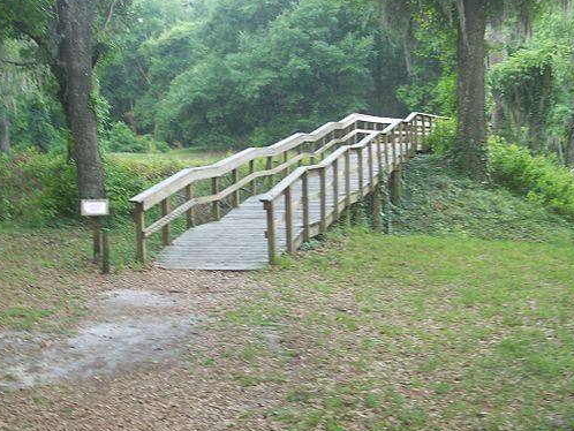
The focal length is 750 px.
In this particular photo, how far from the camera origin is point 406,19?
58.6ft

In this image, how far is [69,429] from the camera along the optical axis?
5.14 meters

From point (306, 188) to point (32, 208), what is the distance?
22.6ft

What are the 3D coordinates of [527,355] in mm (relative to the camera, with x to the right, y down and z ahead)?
(2018, 1176, 6177)

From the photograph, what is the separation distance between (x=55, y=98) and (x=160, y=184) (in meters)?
6.31

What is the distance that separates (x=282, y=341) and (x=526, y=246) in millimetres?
6687

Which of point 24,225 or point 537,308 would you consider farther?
point 24,225

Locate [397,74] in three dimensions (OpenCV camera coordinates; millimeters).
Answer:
(5094, -6523, 34573)

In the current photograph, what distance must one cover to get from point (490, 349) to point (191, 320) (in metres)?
2.97

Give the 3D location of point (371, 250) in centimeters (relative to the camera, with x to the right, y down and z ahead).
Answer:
(129, 53, 1134)

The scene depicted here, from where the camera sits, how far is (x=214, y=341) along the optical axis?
22.7ft

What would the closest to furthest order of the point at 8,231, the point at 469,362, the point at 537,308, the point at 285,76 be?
the point at 469,362
the point at 537,308
the point at 8,231
the point at 285,76

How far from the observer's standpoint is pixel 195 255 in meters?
10.8

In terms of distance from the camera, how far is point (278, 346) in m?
6.74

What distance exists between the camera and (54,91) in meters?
16.2

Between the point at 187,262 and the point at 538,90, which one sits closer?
the point at 187,262

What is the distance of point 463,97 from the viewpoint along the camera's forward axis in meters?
17.6

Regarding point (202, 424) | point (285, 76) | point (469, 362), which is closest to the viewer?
point (202, 424)

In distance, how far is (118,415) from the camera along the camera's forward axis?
5360 millimetres

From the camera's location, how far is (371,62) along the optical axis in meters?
34.0

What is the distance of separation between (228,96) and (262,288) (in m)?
25.3

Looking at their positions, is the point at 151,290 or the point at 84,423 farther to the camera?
the point at 151,290

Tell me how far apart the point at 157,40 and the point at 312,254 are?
31.3m
